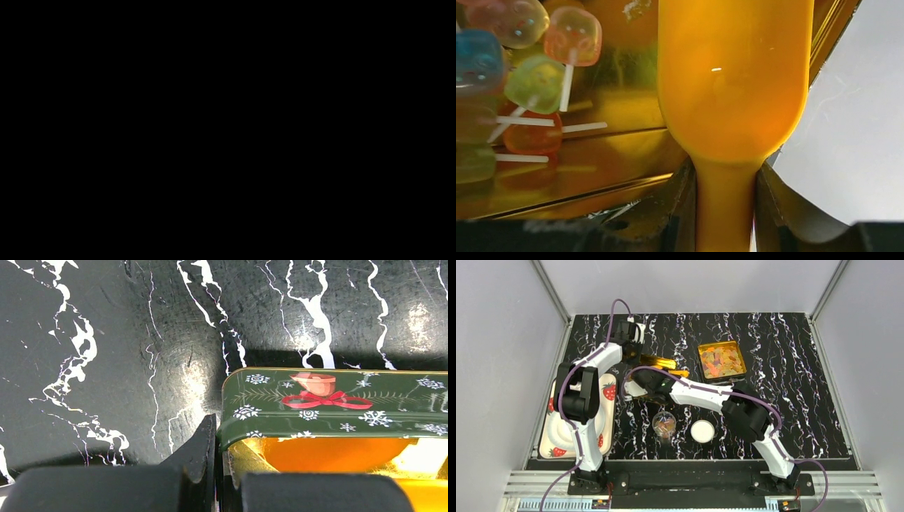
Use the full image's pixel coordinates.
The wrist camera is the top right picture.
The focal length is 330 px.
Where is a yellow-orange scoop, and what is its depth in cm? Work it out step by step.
Pixel: (733, 37)
Edge pixels: (661, 109), (802, 112)
Apparent span = √((802 - 661)² + (112 - 109)²) = 141 px
Real span ≈ 4.9 cm
Distance from the camera = focal length · real span / apparent span = 330 · 4.9 / 141 = 11.5 cm
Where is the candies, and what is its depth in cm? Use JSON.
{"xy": [531, 37], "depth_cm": 11.6}
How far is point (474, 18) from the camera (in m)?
0.100
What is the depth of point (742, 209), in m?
0.119
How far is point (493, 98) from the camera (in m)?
0.119
